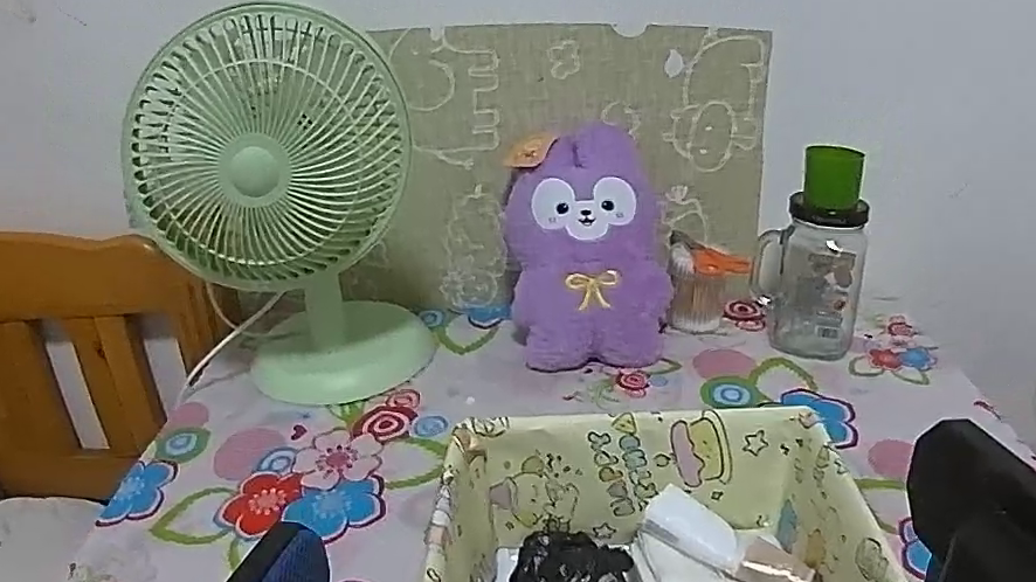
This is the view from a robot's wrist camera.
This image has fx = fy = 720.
Operator: Moving leftward in the image from the purple plush toy, is the gripper heading away from or toward the green lid?
Robot: away from
Operator: To grab the green lid from the side while staying clear of the green desk fan, approach from its right or left side, camera's view?
Robot: right
Operator: If this shot were displayed mirrored, like a selfie preview, is the green desk fan on the left or right of the purple plush toy?
Robot: right
Operator: A scanner reads this picture one horizontal line at a time, beginning with the bottom line. Which of the green desk fan or the purple plush toy does it reach first?
Robot: the purple plush toy
Operator: Treating the image as a 2D array with row 0 at the bottom, is the purple plush toy in a lower-numbered row than the green desk fan?
Robot: yes
